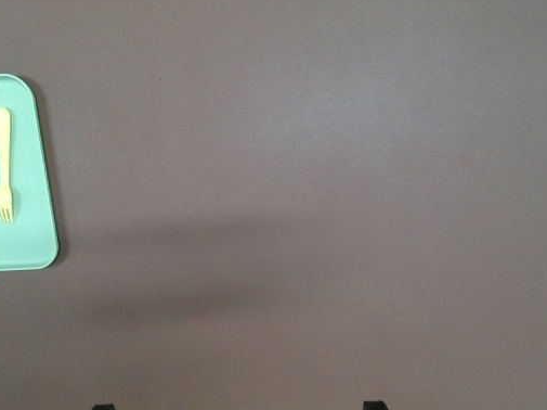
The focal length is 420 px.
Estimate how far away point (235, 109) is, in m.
0.553
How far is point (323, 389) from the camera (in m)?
0.647
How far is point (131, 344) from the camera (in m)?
0.639
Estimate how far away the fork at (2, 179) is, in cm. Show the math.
Actual size ≈ 15.7 cm
Endpoints: (1, 106), (4, 221)
Apparent size = √((4 - 1)² + (221 - 106)²) = 115 px
Depth = focal length × actual size / apparent size = 420 × 15.7 / 115 = 57.3 cm
